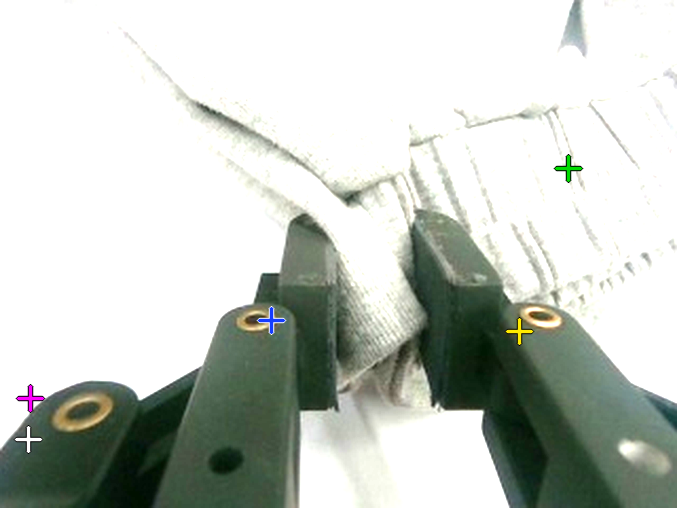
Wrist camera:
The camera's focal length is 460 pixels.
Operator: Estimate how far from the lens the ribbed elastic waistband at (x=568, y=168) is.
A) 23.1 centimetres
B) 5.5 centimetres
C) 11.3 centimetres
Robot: C)
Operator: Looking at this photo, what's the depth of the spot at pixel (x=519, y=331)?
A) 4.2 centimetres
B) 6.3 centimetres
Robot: B)
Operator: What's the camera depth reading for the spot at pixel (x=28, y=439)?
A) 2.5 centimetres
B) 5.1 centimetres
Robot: B)
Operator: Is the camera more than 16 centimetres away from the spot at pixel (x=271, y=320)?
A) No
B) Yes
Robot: A)
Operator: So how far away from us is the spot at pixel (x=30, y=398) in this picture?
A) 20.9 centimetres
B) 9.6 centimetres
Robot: B)
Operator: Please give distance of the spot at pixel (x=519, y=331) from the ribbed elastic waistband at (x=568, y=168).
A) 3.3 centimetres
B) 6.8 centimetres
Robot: B)
